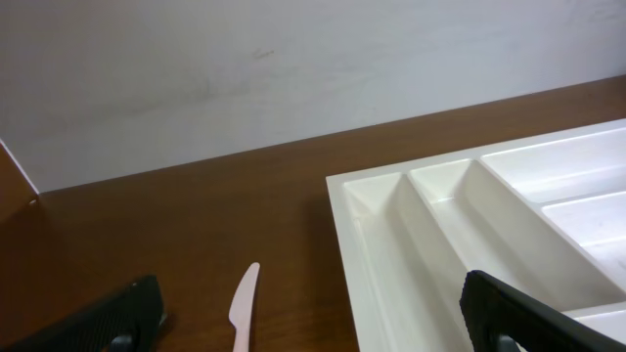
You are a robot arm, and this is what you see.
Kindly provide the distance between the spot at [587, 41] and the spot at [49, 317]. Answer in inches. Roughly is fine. 36 inches
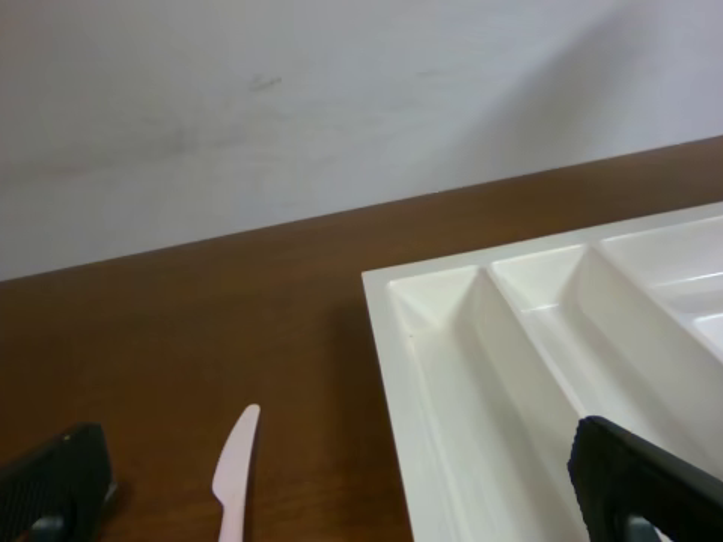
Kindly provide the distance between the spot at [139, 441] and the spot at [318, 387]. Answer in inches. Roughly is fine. 5 inches
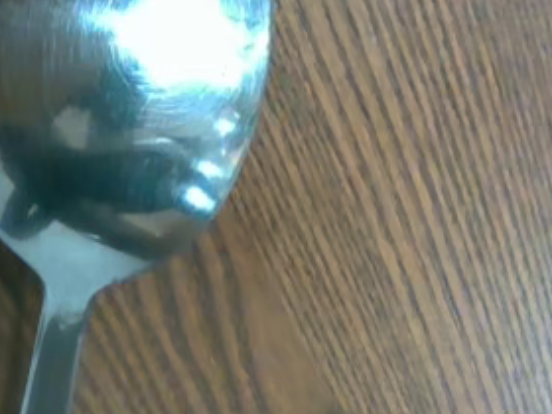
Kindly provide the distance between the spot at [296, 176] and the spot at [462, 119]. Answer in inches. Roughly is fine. 1 inch
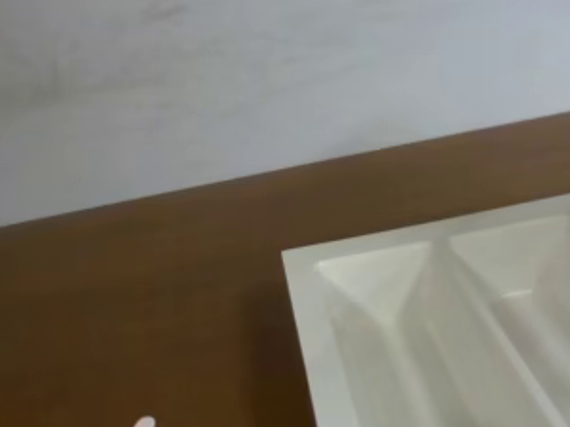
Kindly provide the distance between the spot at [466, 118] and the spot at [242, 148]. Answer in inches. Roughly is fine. 9 inches
